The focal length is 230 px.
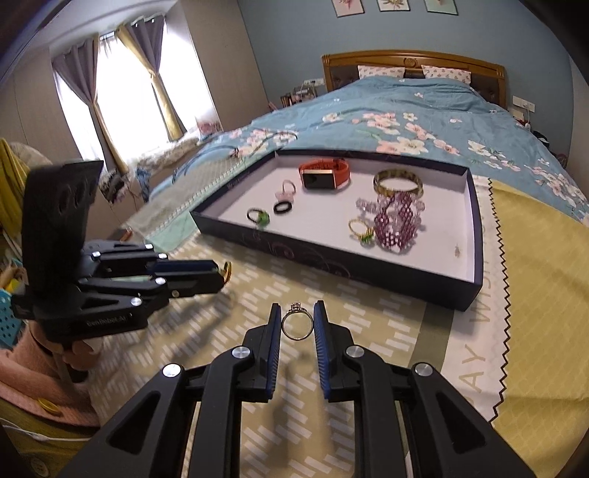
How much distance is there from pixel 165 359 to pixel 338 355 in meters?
0.15

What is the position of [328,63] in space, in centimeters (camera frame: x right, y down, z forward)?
(33.2, -195.0, 167.6)

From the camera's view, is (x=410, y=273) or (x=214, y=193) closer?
(x=410, y=273)

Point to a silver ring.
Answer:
(297,325)

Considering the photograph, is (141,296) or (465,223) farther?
(465,223)

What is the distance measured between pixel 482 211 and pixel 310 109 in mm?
1161

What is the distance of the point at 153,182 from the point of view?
68.78 inches

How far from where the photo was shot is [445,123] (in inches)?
26.20

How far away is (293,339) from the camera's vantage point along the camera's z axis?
0.15m

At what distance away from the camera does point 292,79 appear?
2.08m

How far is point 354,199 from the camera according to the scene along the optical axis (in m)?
0.25

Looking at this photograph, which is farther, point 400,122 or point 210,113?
point 210,113

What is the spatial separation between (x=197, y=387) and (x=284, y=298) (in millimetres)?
115

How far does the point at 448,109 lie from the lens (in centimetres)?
89.8

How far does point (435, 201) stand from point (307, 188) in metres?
0.16

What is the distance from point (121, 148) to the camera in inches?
62.69

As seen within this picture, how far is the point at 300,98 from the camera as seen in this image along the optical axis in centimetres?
207.2

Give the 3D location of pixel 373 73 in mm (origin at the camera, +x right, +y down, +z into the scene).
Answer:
(677, -1584, 1416)
